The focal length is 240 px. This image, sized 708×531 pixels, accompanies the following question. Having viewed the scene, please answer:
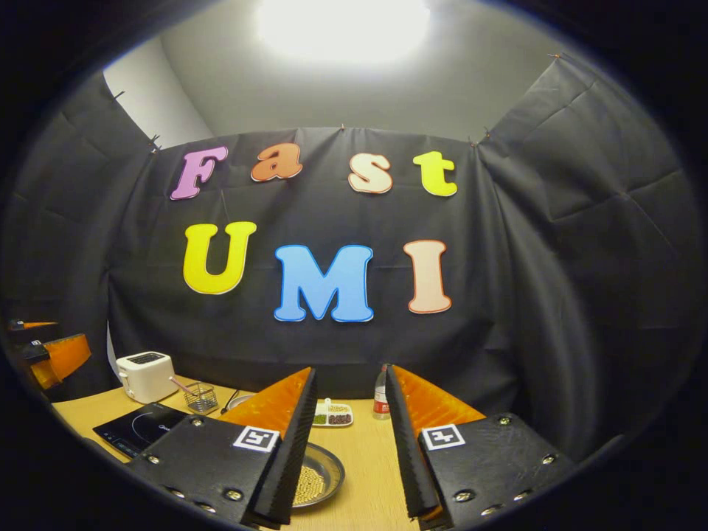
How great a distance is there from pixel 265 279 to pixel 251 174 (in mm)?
559

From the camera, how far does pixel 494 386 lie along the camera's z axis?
0.698 meters

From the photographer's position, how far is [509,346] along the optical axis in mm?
729

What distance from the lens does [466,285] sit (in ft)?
2.791

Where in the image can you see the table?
[377, 472]

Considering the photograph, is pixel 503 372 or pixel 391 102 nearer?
pixel 503 372

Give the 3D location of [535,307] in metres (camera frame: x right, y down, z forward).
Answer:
(0.627, 0.160, 0.633)

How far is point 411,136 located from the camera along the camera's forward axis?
1019 millimetres

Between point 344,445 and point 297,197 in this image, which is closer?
point 344,445

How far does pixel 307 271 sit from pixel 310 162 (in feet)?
1.812

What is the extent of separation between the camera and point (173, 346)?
0.731 metres

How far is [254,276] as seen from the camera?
2.703 ft

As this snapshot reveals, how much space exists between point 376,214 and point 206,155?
93.5 centimetres

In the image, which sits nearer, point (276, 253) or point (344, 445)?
point (344, 445)

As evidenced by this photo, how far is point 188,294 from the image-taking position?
2.600ft

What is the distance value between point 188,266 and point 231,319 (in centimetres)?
32.3

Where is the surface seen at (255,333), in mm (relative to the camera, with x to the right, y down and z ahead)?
(-360, 282, 782)

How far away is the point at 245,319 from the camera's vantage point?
790 millimetres
